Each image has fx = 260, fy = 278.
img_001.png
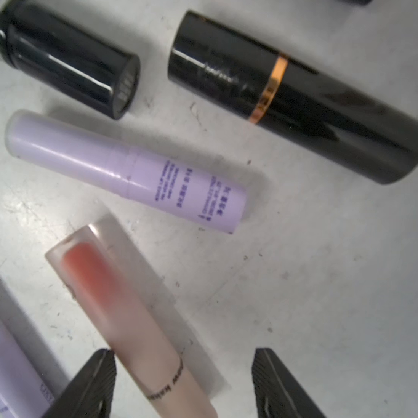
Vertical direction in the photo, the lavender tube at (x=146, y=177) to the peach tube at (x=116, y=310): down.
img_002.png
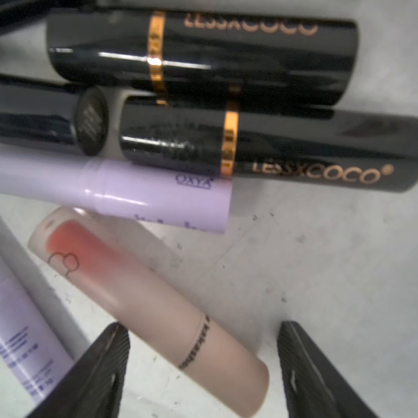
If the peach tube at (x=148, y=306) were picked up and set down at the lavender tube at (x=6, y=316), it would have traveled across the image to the left.
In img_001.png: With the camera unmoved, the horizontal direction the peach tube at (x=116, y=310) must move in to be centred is right.
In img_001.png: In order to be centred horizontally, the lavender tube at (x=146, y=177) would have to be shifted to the right.
